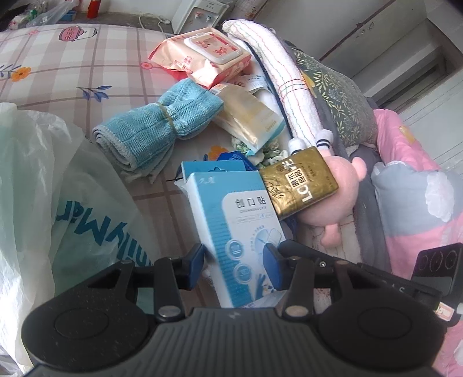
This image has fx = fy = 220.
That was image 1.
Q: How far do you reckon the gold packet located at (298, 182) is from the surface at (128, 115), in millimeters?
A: 181 mm
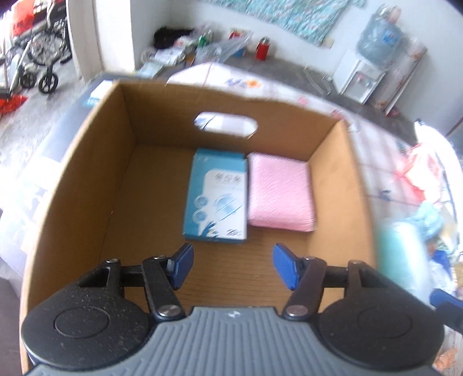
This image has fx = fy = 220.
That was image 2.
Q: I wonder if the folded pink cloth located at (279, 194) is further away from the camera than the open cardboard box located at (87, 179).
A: yep
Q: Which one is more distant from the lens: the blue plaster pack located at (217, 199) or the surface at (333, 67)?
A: the surface at (333, 67)
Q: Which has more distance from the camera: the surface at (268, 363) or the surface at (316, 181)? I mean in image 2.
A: the surface at (316, 181)
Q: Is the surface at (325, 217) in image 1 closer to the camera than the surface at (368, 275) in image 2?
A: nope
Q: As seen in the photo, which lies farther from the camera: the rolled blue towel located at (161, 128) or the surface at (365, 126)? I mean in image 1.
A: the surface at (365, 126)
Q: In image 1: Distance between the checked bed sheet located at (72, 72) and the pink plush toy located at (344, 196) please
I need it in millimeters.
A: 388 mm
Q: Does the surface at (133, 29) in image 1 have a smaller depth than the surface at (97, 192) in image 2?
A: nope
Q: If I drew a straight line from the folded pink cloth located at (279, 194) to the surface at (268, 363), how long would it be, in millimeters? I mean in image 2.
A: 240 mm
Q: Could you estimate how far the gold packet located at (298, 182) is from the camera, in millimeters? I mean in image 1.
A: 198 mm
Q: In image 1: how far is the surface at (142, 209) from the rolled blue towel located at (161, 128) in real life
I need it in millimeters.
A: 84 mm
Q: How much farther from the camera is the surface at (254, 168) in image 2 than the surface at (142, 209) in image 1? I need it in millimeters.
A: 90 mm
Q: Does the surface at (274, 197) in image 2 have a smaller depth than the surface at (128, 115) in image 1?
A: nope
